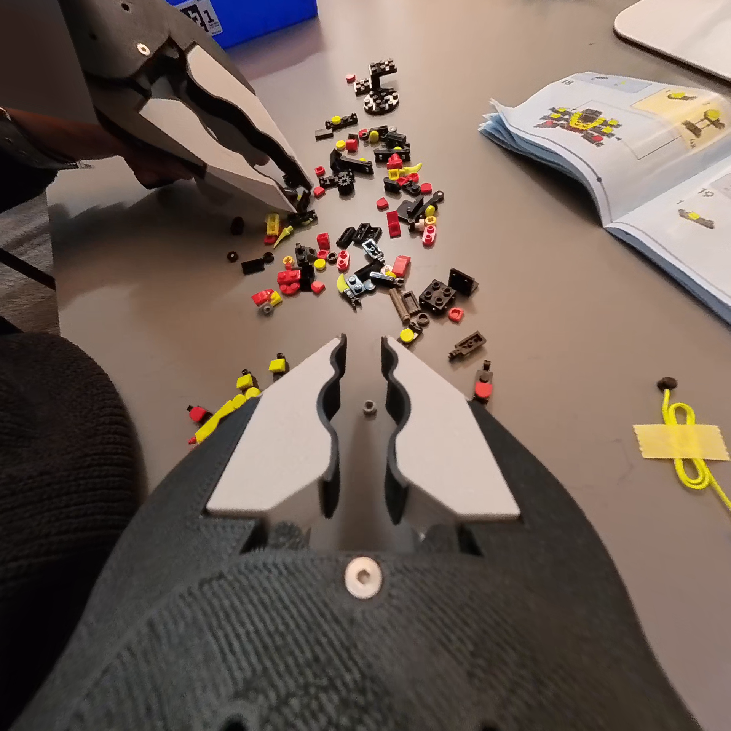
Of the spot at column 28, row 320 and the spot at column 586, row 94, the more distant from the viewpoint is the spot at column 28, row 320.
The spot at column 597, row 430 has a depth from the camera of 151 millimetres.
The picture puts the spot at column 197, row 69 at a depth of 195 millimetres.
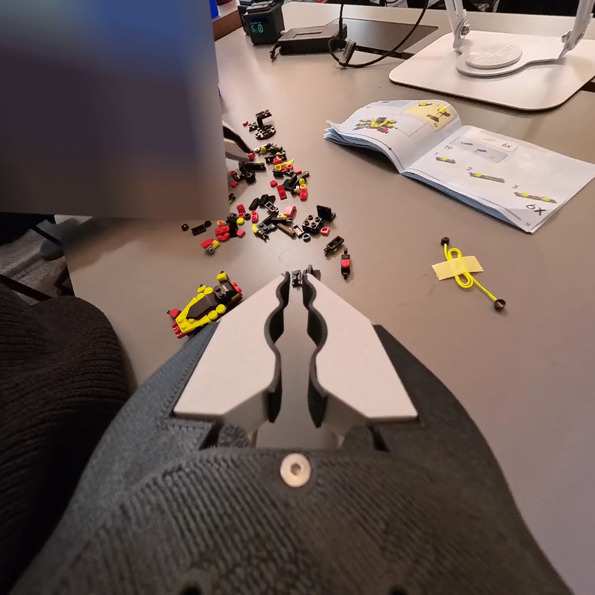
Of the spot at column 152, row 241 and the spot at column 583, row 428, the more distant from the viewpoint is the spot at column 152, row 241.
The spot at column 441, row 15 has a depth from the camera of 452 millimetres.
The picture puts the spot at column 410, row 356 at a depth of 81 millimetres.
